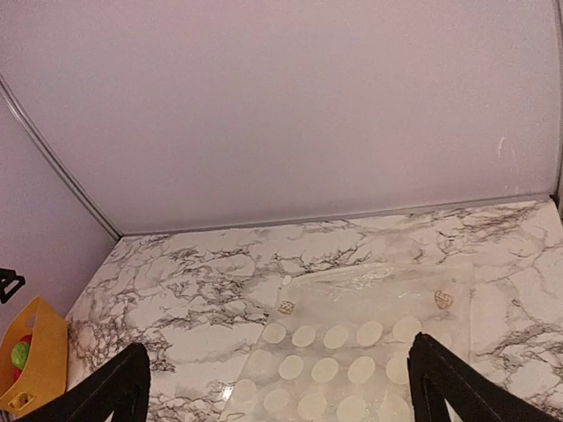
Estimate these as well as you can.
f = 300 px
1. the depth at point [287, 245]?
A. 529 millimetres B. 179 millimetres C. 307 millimetres
A
2. Tell me the distance from the camera to point [487, 125].
A. 231 millimetres B. 328 millimetres
B
3. Distance, point [438, 93] to point [325, 72]?
A. 152 millimetres B. 76 millimetres
A
4. How far back from the lens is point [529, 239]?
A. 115 millimetres B. 302 millimetres C. 71 millimetres D. 187 millimetres
B
5. Which one is farther, camera-wise: point [363, 135] or point [438, 93]?
A. point [438, 93] B. point [363, 135]
B
6. How far off is point [297, 55] from whoever took this picture?
A. 234 millimetres B. 932 millimetres C. 588 millimetres D. 371 millimetres
D
